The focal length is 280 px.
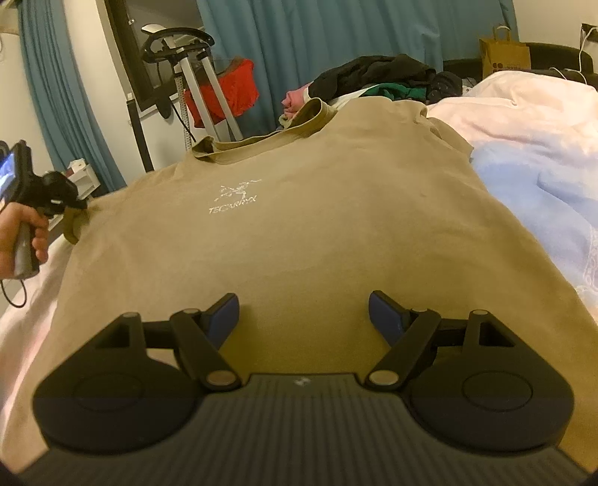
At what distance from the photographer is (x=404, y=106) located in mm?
298

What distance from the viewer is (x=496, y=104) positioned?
32.1 cm

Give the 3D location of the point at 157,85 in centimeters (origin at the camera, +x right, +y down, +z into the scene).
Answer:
(-91.9, -92.8, 138.6)

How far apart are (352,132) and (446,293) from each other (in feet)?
0.790

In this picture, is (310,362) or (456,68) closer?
(310,362)

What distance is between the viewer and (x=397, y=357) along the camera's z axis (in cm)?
6.5

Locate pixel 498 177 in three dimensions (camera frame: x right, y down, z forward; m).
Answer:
(0.186, -0.053, 0.215)

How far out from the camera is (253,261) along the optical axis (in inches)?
7.96

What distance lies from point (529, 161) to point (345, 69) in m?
0.856

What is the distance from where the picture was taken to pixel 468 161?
0.216 meters

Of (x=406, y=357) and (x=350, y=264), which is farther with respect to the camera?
(x=350, y=264)

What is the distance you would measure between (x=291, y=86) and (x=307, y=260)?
129.7 centimetres

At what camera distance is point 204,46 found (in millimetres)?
851

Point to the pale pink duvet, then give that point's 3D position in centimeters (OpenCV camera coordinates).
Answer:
[530,123], at (30.3, -14.7, 25.7)

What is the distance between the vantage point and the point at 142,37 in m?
1.211

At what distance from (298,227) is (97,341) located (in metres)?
0.171

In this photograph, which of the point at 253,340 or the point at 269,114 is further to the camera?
the point at 269,114

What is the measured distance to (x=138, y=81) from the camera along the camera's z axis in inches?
52.70
